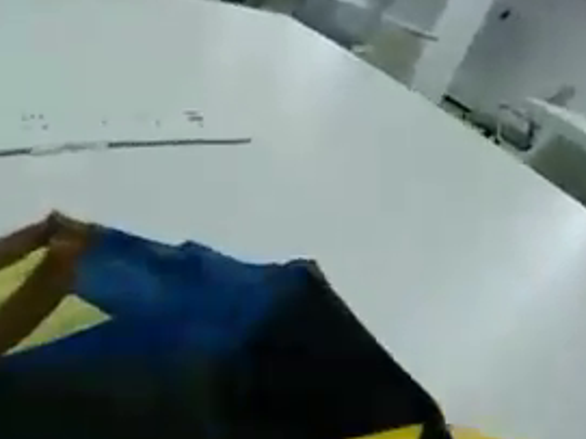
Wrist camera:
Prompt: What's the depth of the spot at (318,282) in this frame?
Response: around 211 mm

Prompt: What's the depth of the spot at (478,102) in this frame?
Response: around 4787 mm

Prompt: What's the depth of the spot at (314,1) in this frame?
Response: around 2453 mm

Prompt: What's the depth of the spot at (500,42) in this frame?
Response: around 4524 mm

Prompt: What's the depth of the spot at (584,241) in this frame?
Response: around 417 mm

